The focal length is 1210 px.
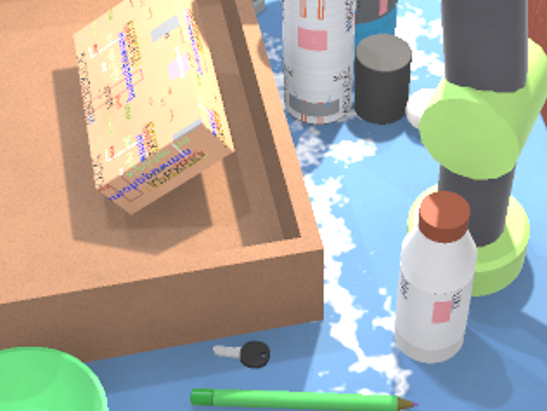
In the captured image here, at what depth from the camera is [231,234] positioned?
86.2 centimetres

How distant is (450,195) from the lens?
28.25 inches

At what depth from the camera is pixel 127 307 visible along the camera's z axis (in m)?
0.763

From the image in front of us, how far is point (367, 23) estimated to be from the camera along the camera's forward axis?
0.956m

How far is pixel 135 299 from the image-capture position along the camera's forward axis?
2.489 feet

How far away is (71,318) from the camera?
0.760m

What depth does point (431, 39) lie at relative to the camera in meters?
1.002

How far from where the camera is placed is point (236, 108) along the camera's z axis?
0.948 metres

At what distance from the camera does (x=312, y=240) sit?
2.505ft

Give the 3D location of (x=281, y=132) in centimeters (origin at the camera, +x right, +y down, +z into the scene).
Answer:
(0.5, -4.9, 82.7)
